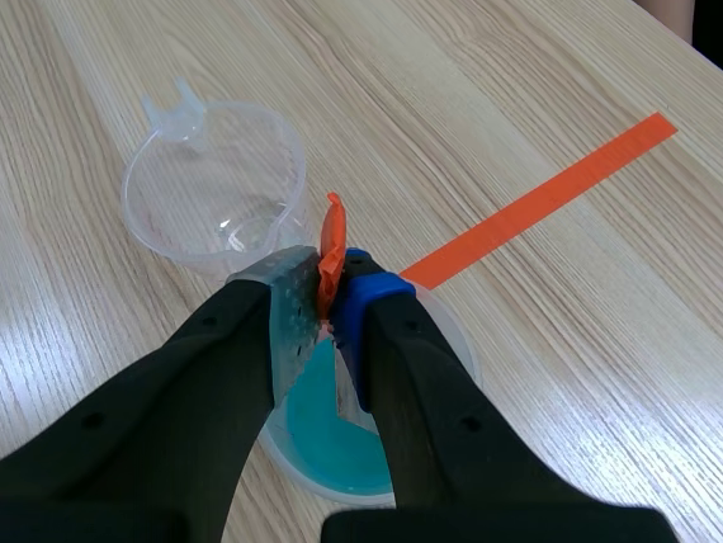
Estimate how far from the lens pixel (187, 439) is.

7.6 cm

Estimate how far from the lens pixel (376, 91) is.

37.0 cm

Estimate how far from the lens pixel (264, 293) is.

10.0 cm

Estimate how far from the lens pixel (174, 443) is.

7.3 cm

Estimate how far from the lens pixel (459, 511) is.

4.6 cm

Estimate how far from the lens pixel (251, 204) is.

34.3 cm

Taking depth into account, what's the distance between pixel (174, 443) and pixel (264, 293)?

3.5 cm

